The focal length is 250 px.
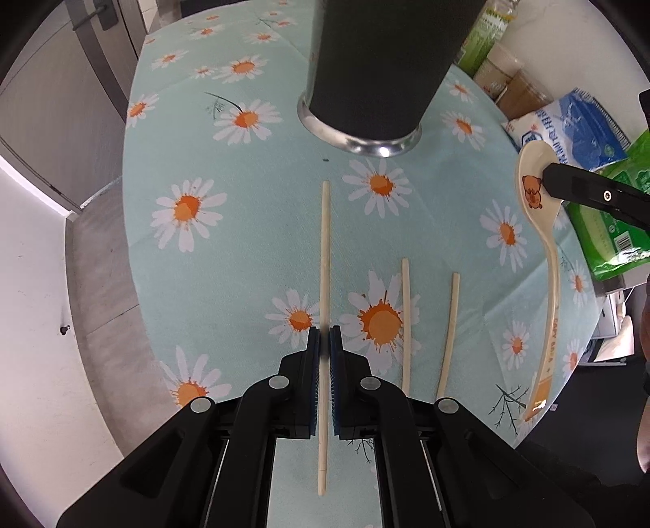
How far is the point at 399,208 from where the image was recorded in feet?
0.59

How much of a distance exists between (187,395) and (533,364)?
28.8 cm

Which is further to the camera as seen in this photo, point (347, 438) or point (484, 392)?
point (484, 392)

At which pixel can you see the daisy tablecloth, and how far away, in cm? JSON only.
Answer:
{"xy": [244, 264], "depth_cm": 15.8}

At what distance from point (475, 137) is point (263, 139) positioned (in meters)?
0.23

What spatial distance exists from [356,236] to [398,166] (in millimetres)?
78

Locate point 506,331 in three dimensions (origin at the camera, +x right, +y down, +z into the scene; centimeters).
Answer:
(15.3, 5.1, 16.9)

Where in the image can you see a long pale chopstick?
(325, 252)

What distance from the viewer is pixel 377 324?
0.16m

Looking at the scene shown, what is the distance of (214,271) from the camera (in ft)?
0.51

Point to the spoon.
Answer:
(554,264)

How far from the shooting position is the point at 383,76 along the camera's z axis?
0.12 m

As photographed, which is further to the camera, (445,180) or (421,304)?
(445,180)

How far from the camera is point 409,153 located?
0.646 feet

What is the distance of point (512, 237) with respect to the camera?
19.2cm

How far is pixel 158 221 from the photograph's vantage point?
0.515 feet

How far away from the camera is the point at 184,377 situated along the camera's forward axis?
13.5 centimetres

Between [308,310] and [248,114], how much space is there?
0.18 metres

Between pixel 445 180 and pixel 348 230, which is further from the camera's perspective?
pixel 445 180

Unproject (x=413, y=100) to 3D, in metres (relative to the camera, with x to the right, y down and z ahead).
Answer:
(0.063, -0.125, 0.143)
